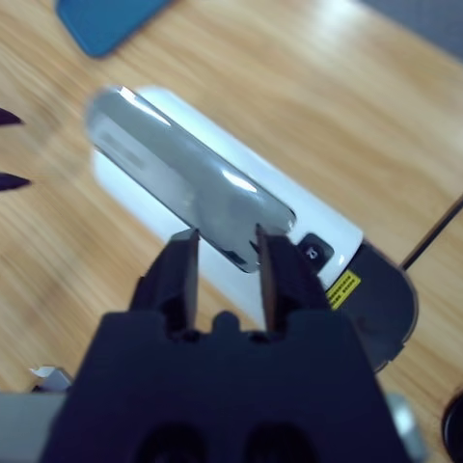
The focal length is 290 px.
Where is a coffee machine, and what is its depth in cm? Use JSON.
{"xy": [199, 193], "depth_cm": 18.7}
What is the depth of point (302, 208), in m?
0.183
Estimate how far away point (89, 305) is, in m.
0.435
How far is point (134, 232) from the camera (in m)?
0.435
